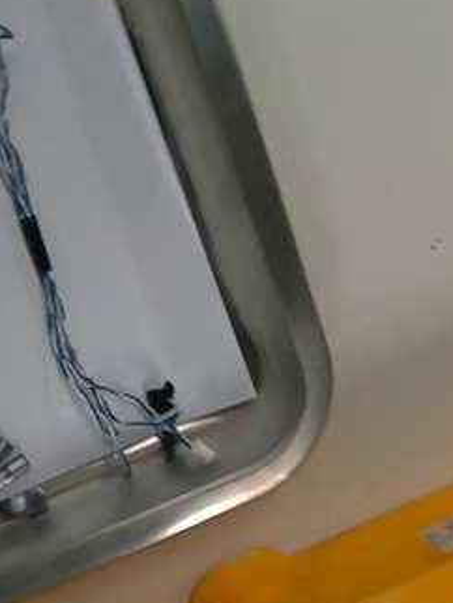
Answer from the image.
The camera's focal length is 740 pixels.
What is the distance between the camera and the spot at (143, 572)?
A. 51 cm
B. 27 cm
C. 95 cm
B
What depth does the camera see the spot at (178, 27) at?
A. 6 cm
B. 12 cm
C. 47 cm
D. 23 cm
D
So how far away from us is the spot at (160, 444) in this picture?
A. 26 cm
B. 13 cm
A
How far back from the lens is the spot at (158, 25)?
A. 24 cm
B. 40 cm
A
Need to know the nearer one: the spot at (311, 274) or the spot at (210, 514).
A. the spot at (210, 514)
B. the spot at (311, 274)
A
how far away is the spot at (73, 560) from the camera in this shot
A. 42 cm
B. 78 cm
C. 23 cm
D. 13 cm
C
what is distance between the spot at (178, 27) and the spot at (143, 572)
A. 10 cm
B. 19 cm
B
